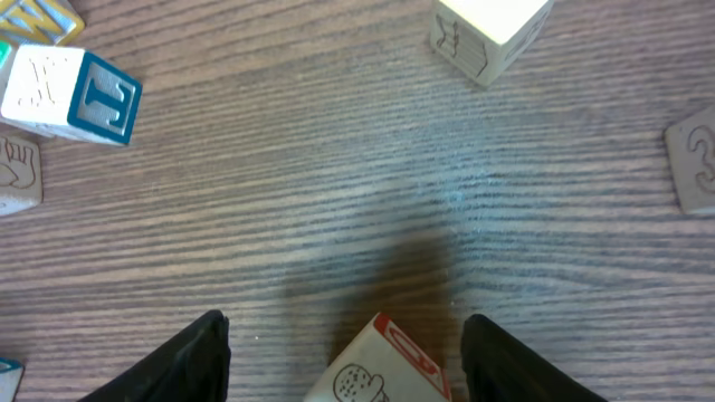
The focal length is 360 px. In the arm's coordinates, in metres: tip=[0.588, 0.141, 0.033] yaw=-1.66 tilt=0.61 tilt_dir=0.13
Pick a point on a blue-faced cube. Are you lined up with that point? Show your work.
Blue-faced cube: pixel (73, 95)
Where the gripper would land, going straight down: (357, 327)
Error right in the image ≈ -0.107 m
Error up in the image ≈ 0.079 m
Image right, in the arm's axes = (cos(yaw), sin(yaw)) = (cos(-1.66), sin(-1.66)) = (-0.089, -0.996)
Image up, in the arm's axes = (-sin(yaw), cos(yaw)) = (0.996, -0.089)
Move = error right × image right + error up × image up = -0.107 × (-0.089, -0.996) + 0.079 × (0.996, -0.089) = (0.088, 0.100) m
Goal = tip + move = (0.588, 0.141) + (0.088, 0.100) = (0.676, 0.241) m
Distance to move = √(0.088² + 0.100²) = 0.133 m
Lined up (within 0.02 m)? 0.133 ≥ 0.02, so no
